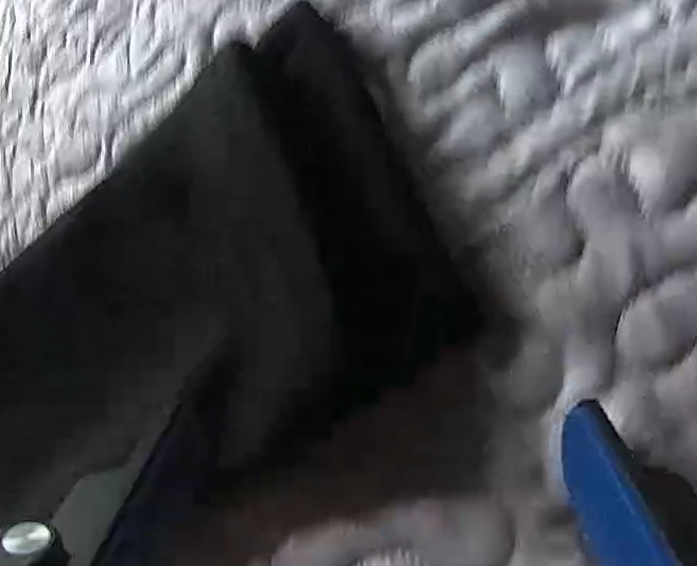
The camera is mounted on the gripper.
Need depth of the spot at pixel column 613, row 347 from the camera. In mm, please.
129 millimetres
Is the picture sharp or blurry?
Rather blurry
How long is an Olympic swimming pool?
50 metres
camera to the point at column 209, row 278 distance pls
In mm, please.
176 millimetres
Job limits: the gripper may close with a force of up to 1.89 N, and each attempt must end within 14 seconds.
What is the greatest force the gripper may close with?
1.89 N
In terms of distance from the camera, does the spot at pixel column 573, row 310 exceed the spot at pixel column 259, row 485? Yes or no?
no
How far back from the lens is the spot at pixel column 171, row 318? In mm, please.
183 millimetres
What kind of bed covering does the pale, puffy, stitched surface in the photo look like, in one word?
Quilt
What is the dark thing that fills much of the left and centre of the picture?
It is a piece of dark, folded fabric.
